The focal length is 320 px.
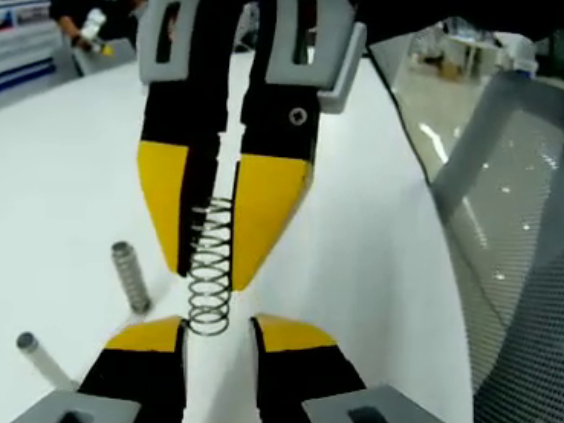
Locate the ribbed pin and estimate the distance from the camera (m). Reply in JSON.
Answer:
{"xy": [130, 274], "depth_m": 0.181}

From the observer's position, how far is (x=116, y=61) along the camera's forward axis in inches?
51.12

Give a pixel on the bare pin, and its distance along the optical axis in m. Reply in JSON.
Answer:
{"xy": [38, 361], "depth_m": 0.111}

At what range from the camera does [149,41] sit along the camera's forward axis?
0.099m

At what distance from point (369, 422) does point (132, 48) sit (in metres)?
1.798

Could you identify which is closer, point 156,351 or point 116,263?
point 156,351

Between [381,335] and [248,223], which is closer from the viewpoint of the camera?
[248,223]

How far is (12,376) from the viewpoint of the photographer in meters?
0.135

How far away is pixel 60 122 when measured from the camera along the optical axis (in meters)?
0.565

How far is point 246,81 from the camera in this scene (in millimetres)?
787

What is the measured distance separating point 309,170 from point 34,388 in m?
0.202

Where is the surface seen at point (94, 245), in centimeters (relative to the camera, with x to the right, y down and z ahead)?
(-16.5, 3.5, 25.4)

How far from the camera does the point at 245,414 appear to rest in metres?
0.151

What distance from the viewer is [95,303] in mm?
202

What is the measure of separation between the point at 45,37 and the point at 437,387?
271.6 cm

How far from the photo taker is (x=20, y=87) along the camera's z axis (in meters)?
1.587

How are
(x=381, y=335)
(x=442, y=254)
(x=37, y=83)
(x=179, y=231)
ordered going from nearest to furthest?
(x=179, y=231)
(x=381, y=335)
(x=442, y=254)
(x=37, y=83)

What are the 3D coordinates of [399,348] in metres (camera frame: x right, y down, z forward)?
(0.079, 0.089, 0.188)

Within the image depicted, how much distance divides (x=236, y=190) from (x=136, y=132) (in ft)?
1.579
